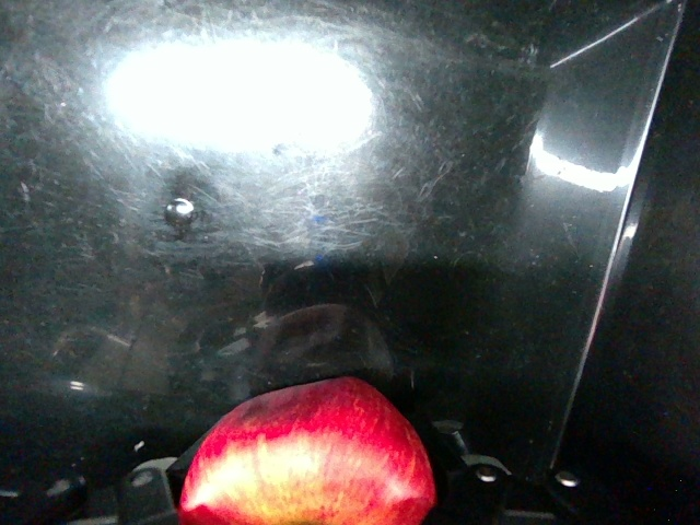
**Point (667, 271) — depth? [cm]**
13.8

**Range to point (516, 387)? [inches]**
6.0

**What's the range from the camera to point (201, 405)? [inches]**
5.5

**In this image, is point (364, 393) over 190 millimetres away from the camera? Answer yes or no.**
No

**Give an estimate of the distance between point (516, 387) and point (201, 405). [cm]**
11.0

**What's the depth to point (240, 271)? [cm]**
13.9

